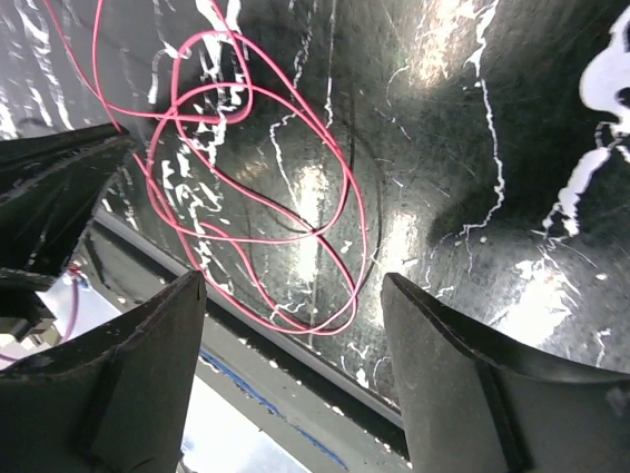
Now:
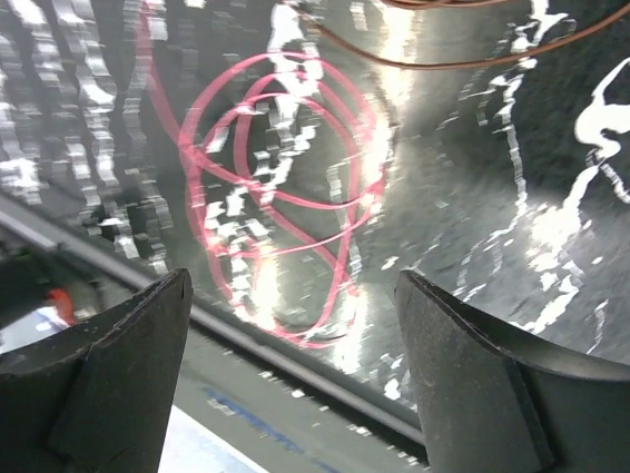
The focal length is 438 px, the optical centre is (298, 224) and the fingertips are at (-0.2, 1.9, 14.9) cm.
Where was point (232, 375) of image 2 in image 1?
[214, 336]
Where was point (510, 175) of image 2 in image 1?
[483, 152]
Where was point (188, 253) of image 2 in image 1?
[152, 213]
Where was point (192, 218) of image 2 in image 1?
[148, 176]
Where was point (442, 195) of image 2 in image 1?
[398, 172]
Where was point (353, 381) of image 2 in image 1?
[321, 363]
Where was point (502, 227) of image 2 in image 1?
[474, 221]
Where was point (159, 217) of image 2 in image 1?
[120, 173]
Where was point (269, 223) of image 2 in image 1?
[217, 188]
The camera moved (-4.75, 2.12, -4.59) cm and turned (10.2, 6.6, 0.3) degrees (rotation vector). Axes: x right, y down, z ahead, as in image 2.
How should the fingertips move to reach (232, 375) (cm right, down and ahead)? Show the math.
Same point in image 1: (214, 336)
Lens distortion: small
With the camera's turn undone = (214, 336) rotated by (-10.2, -6.6, -0.3) degrees = (153, 430)
Parallax in x = 153 - 232 = -79 px
Pixels from centre = 153 - 298 = -145 px
Depth = (focal length * move right - pixels from centre * move ahead) / parallax = (438 * (-4.75) - (-145) * (-4.59)) / (-79) = (-2080.5 - 665.55) / (-79) = -2746.05 / (-79) = 34.8 cm
Right of the camera = (x - centre x) * depth / focal length = (232 - 298) * 34.8 / 438 = -5.2 cm
Down from the camera = (y - centre y) * depth / focal length = (375 - 224) * 34.8 / 438 = 12.0 cm
From the fingertips = (right, down, depth) - fingertips = (-5.2, 12.0, 34.8) - (-0.2, 1.9, 14.9) = (-5.0, 10.1, 19.9) cm
Would closing now pinch that exact spot? no
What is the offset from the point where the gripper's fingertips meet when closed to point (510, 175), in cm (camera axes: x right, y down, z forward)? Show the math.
Same point in image 1: (483, 152)
Lens distortion: small
With the camera's turn undone = (483, 152) rotated by (-10.2, -6.6, -0.3) degrees = (424, 231)
Parallax in x = 424 - 510 = -86 px
Pixels from centre = 424 - 298 = 126 px
Depth = (focal length * move right - pixels from centre * move ahead) / parallax = (438 * (-4.75) - 126 * (-4.59)) / (-86) = (-2080.5 - (-578.34)) / (-86) = -1502.16 / (-86) = 17.5 cm
Right of the camera = (x - centre x) * depth / focal length = (510 - 298) * 17.5 / 438 = 8.5 cm
Down from the camera = (y - centre y) * depth / focal length = (175 - 224) * 17.5 / 438 = -2.0 cm
From the fingertips = (right, down, depth) - fingertips = (8.5, -2.0, 17.5) - (-0.2, 1.9, 14.9) = (8.7, -3.9, 2.6) cm
Would closing now pinch that exact spot? no
